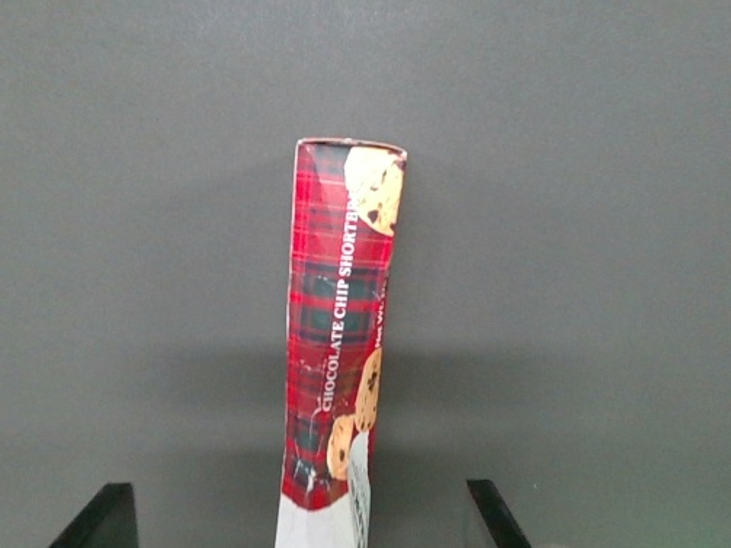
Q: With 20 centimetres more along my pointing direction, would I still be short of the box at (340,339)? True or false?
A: False.
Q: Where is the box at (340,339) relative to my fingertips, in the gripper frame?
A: Right by 1.4 centimetres, up by 2.7 centimetres and forward by 6.7 centimetres.
